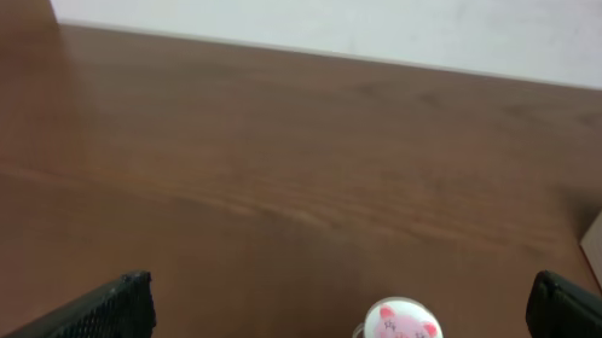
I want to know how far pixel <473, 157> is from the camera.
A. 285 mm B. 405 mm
B
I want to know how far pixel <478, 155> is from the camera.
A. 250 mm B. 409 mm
B
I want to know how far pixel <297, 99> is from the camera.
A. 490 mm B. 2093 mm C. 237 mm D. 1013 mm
A
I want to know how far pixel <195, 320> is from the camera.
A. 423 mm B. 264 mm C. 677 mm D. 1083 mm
B
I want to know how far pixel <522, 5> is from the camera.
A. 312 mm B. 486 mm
B
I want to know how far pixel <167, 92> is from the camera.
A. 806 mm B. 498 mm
B
